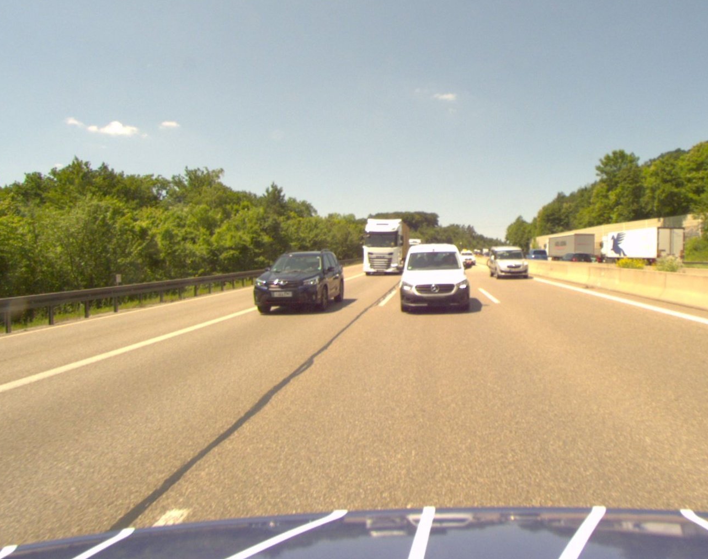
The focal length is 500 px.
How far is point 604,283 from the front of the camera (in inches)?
703

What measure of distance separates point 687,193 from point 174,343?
71.0 m

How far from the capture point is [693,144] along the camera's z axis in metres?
65.8

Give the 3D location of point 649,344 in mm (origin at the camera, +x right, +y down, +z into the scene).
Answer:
(5040, 1122, 7890)

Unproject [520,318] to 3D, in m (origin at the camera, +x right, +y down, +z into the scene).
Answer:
(4.08, 0.96, 11.71)

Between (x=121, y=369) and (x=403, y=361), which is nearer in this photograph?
(x=403, y=361)

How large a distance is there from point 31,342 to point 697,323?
14.1 m

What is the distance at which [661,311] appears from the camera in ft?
38.2

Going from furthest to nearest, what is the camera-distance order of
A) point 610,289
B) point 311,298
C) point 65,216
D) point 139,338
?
point 65,216, point 610,289, point 311,298, point 139,338

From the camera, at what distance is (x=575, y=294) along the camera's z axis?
16.9 m

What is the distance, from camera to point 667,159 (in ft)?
208

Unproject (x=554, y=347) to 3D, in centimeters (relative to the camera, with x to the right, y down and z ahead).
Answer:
(347, 115, 819)

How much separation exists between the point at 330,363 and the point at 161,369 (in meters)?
2.58

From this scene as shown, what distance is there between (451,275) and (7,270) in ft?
62.8

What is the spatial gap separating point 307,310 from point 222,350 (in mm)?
6239

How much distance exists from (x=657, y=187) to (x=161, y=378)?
240 ft

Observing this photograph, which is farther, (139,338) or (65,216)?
(65,216)

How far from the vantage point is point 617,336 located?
348 inches

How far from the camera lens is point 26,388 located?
300 inches

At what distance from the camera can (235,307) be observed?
56.8 ft

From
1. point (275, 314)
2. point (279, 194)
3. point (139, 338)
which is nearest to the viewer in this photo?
point (139, 338)

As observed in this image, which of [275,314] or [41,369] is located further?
[275,314]

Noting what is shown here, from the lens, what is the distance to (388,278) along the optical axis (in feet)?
103
